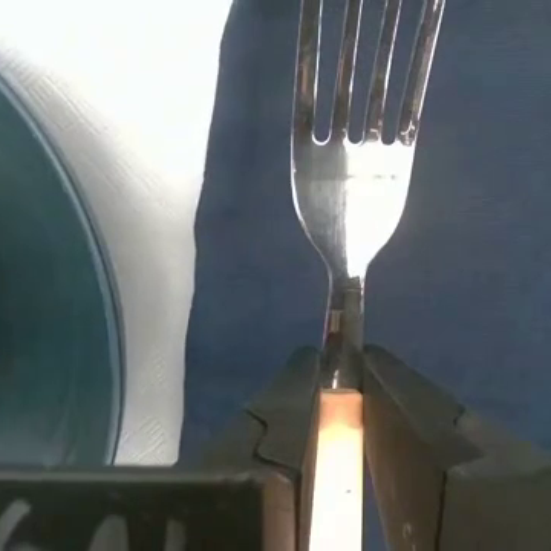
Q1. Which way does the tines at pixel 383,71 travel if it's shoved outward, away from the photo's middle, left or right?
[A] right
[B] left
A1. A

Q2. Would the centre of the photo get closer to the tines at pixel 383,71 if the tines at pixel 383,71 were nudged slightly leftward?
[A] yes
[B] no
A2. A

